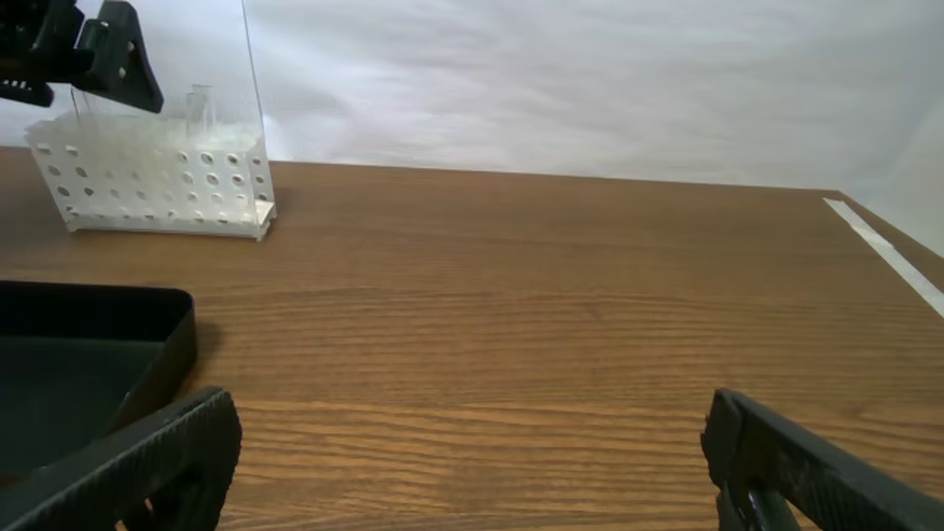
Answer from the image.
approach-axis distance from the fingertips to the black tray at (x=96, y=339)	19 centimeters
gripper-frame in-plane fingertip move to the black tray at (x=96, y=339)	left by 26 centimeters, down by 13 centimeters
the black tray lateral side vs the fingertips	left
